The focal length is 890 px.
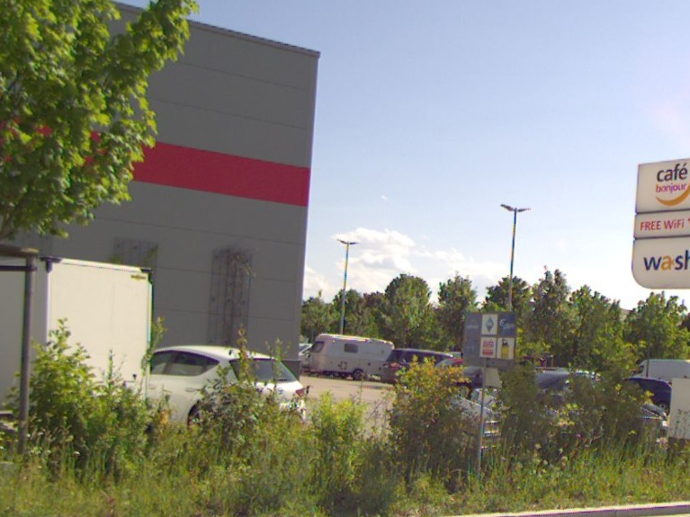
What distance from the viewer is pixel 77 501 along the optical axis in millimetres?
6941

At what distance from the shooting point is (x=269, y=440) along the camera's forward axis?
882cm

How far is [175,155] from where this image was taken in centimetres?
2356

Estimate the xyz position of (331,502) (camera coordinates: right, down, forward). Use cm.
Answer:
(-11, 192, 718)

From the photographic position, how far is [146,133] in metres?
8.88

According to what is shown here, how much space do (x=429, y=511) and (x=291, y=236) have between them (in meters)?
18.2

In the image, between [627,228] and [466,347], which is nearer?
[466,347]

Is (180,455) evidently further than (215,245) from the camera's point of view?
No

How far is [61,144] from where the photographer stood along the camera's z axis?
790cm

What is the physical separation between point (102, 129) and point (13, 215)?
3.63 ft

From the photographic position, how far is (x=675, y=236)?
1274cm

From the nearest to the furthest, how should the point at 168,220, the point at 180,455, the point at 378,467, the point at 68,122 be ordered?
the point at 68,122 → the point at 378,467 → the point at 180,455 → the point at 168,220

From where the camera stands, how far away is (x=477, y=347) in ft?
26.6

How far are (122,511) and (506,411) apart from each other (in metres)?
4.79

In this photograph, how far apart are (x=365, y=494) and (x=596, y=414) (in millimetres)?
3673

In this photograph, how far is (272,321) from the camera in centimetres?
2426

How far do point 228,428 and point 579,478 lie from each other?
3.52 metres

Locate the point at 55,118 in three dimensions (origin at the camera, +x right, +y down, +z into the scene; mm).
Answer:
(-2345, -1076, 7792)

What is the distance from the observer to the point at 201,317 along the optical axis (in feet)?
77.2

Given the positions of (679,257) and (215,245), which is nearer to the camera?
(679,257)

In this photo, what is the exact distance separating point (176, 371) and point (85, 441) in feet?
18.0

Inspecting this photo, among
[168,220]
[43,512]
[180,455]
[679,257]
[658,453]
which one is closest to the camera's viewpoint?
[43,512]

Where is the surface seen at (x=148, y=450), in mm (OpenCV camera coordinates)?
(-1820, 1742, 8444)
